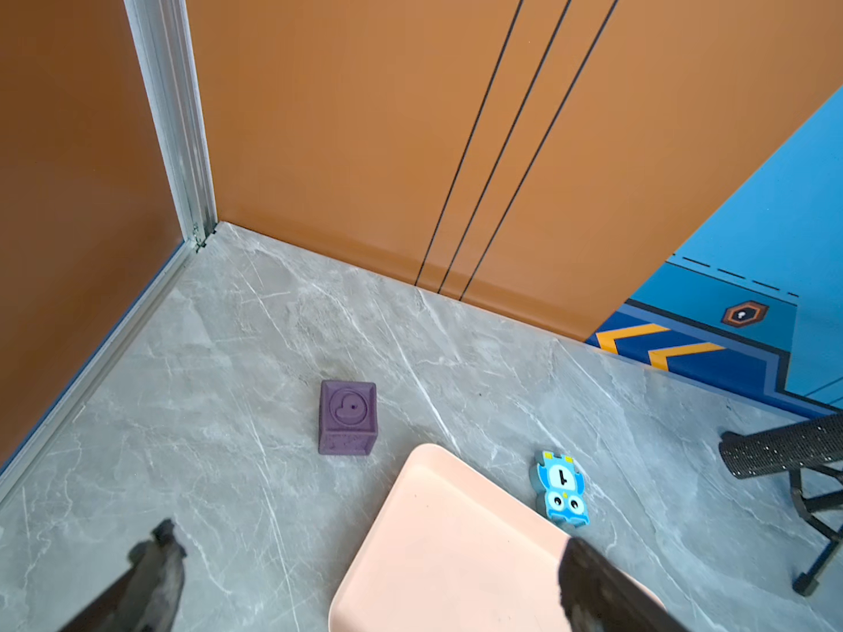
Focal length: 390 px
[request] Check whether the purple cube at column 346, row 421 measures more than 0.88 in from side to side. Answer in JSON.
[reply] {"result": true}
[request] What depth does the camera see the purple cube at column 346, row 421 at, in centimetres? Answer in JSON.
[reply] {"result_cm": 37.5}
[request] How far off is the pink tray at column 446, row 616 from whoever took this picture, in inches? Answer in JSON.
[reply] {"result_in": 13.6}
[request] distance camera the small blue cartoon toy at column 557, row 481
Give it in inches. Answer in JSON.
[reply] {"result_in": 16.4}
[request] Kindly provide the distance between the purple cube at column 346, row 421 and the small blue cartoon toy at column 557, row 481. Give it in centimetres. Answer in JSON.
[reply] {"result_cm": 23.9}
